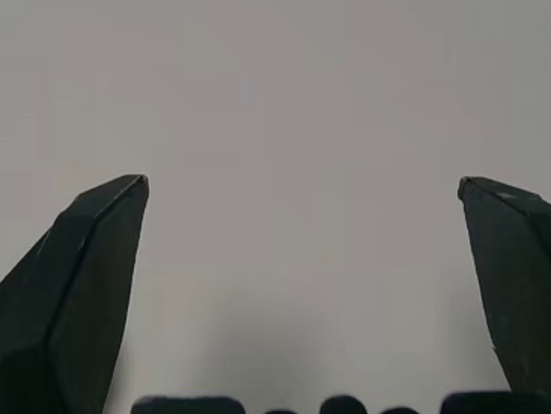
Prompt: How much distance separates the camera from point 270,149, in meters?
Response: 0.236 meters

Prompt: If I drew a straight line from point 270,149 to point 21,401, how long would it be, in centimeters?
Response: 16.9 centimeters

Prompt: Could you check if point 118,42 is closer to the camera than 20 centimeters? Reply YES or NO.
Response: NO

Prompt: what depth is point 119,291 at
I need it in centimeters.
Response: 10.7 centimeters

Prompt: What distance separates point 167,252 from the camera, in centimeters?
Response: 20.3 centimeters

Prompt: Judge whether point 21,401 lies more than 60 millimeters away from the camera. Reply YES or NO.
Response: YES

